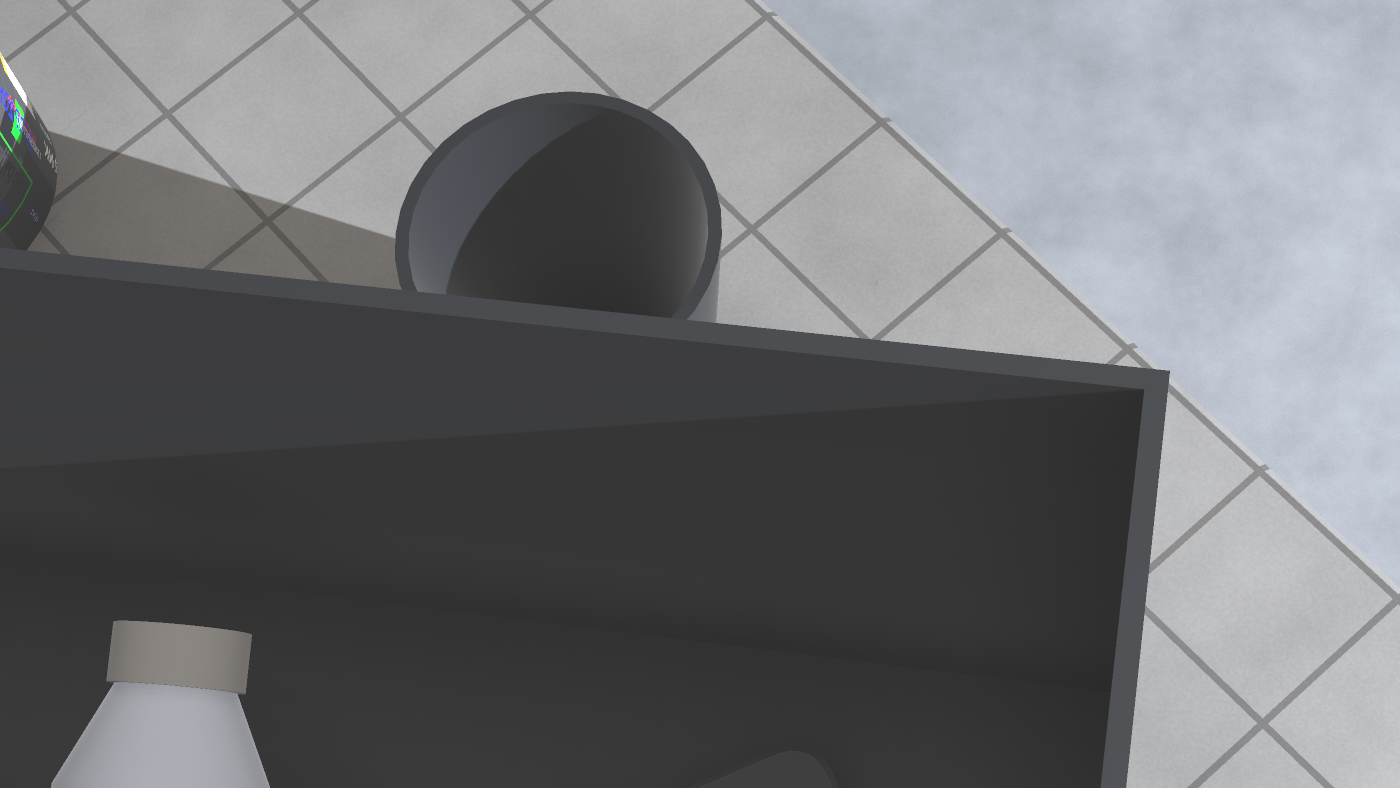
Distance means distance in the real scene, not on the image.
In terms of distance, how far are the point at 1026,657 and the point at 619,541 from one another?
9.8 cm

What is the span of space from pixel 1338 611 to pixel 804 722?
12.6cm

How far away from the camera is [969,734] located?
2.107 ft

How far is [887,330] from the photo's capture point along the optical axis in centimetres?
69.0

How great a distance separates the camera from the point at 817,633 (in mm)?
639

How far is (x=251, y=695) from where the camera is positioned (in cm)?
66.3

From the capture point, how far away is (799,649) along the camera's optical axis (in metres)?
0.651

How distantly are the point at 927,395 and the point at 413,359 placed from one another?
0.323 ft

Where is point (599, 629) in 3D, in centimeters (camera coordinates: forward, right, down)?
(66.1, -2.4, 5.5)

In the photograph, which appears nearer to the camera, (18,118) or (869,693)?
(869,693)

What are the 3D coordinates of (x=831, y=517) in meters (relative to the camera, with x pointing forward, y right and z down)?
(0.572, 0.027, 0.025)

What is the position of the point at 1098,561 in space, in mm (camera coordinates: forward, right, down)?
(570, 81, 34)

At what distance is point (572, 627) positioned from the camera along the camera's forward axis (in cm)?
66.2

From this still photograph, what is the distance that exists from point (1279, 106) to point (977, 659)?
1.148 metres

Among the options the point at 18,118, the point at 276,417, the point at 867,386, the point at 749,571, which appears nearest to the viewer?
the point at 867,386

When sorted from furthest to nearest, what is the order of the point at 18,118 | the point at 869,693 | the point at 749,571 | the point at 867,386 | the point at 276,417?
the point at 18,118 → the point at 869,693 → the point at 749,571 → the point at 276,417 → the point at 867,386

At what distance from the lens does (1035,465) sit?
530 millimetres

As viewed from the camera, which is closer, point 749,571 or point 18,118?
point 749,571

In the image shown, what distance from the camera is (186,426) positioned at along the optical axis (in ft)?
1.917

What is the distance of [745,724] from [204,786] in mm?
129

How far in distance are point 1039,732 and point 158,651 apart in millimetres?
198

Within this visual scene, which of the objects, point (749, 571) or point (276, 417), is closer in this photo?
point (276, 417)

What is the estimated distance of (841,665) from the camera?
65.2 cm
